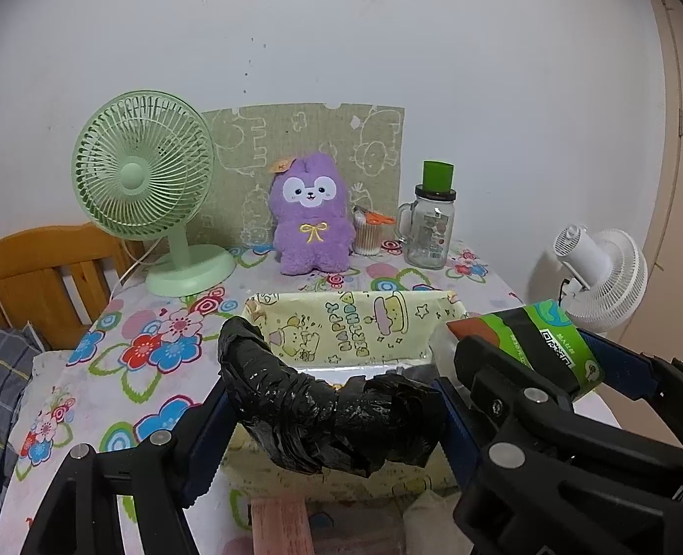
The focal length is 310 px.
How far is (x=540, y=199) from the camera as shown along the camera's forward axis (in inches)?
25.56

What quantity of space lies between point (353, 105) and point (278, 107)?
0.14 metres

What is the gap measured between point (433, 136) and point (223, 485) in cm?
65.2

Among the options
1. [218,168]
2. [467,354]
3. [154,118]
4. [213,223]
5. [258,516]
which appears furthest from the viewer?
[213,223]

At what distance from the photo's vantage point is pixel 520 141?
574mm

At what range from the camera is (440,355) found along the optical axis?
11.8cm

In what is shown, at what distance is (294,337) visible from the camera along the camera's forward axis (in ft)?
0.93

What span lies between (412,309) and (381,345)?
0.05 m

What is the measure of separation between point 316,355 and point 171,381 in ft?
0.56

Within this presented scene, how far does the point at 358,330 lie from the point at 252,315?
9.9cm

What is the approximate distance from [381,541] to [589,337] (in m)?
0.18

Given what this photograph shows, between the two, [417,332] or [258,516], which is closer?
[258,516]

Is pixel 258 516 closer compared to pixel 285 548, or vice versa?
pixel 285 548

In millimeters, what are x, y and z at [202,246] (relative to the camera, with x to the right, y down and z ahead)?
(-277, -66, 559)

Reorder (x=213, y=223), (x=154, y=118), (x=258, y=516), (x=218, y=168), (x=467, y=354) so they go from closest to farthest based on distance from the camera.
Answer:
(x=467, y=354) < (x=258, y=516) < (x=154, y=118) < (x=218, y=168) < (x=213, y=223)

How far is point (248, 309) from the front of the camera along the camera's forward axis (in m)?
0.25

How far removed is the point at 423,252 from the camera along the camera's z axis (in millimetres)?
514

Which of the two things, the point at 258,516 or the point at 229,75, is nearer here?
the point at 258,516

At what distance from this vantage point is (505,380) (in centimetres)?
7.8

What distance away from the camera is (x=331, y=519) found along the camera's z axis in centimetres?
17.5

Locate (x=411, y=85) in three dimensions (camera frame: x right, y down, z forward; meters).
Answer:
(0.138, -0.378, 0.501)

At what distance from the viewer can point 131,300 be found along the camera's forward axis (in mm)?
428

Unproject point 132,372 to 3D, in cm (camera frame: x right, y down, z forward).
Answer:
(-25.4, 11.2, 29.2)
